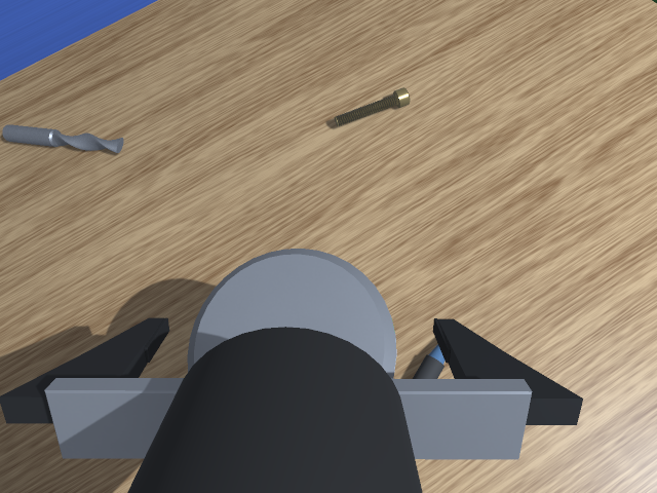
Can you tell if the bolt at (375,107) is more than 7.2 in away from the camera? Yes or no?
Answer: yes
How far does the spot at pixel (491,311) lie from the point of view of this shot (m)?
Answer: about 0.257 m
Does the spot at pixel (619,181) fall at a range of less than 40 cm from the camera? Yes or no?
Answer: yes
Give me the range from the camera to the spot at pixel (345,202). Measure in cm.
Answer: about 29.6 cm
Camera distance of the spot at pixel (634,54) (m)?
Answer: about 0.316 m
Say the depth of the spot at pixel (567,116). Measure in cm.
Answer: about 30.3 cm
